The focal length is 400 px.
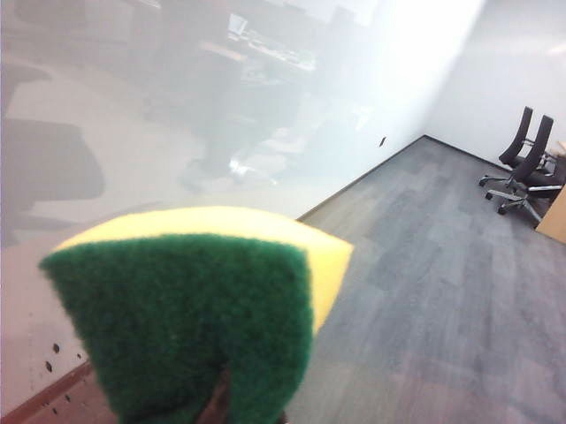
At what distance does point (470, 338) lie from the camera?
1.938 m

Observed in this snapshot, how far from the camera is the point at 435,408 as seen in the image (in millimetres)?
1487

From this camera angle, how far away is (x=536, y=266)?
117.85 inches

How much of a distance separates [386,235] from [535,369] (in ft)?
3.625

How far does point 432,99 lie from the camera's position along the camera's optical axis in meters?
5.130

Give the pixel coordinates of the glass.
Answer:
(178,132)

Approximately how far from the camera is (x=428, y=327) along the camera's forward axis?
191.5 cm

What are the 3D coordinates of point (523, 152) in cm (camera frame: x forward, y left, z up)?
(447.8, -261.3, 64.9)

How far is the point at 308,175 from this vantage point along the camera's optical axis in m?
2.077

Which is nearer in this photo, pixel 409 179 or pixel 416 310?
pixel 416 310

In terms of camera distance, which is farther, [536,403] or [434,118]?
[434,118]

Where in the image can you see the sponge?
(194, 309)

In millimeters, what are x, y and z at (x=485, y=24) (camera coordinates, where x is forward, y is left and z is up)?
(4985, -2443, 2307)

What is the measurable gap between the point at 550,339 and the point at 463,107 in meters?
4.019

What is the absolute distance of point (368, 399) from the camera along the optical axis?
4.693 feet

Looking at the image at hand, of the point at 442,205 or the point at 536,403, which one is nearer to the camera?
the point at 536,403

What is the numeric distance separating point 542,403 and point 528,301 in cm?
89.7

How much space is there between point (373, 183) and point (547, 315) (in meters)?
1.622

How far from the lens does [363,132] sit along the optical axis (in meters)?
2.705
